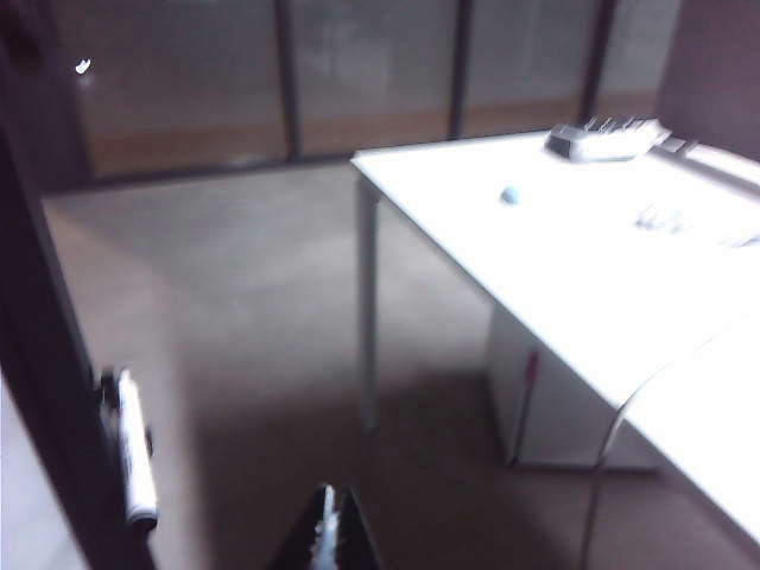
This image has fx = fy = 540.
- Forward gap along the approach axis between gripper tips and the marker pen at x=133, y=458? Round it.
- Moving straight along its axis, the tool tip reaches the level of the marker pen at x=133, y=458 after 0.15 m.
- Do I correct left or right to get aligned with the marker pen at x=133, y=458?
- To grasp the marker pen at x=133, y=458, the jaws have to slide left.
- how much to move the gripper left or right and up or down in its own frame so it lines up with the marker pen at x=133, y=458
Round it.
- Aligning the claw with the marker pen at x=133, y=458 in the gripper's own frame takes 0.14 m left and 0.17 m down.
